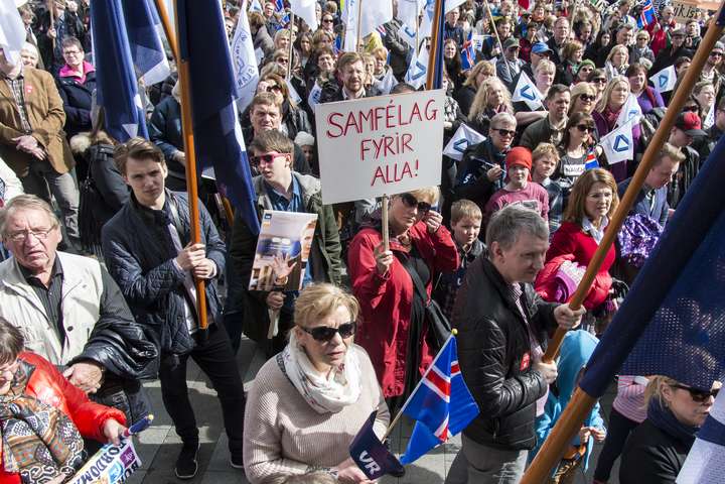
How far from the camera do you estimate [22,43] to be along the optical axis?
3838 millimetres

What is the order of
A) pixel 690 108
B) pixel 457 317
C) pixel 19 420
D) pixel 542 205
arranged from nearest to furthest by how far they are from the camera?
pixel 19 420
pixel 457 317
pixel 542 205
pixel 690 108

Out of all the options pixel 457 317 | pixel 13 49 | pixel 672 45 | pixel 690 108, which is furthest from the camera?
pixel 672 45

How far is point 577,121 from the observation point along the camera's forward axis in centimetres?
537

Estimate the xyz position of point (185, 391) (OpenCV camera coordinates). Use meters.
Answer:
(-1.02, 0.86, 3.58)

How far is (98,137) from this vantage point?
4668 mm

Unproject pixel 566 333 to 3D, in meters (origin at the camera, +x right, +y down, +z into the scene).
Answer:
(0.90, 0.40, 2.74)

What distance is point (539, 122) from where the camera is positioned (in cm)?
583

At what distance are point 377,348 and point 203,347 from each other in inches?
37.5

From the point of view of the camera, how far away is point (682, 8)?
454 inches

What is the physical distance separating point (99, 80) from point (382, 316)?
2.41 metres

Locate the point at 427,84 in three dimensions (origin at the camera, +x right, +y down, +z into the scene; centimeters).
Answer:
(34, -83, 328)

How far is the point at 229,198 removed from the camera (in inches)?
135

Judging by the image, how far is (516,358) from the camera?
2.57m

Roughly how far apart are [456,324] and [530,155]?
250 centimetres

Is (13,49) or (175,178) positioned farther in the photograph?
(175,178)

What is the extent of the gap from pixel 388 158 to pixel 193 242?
106 cm

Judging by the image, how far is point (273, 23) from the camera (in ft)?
41.5

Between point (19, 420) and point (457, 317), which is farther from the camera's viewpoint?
point (457, 317)

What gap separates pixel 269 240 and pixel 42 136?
3304 mm

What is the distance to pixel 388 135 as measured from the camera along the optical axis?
3.03m

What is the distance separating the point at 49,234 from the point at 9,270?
0.72ft

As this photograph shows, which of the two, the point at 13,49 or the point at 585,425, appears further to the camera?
the point at 13,49
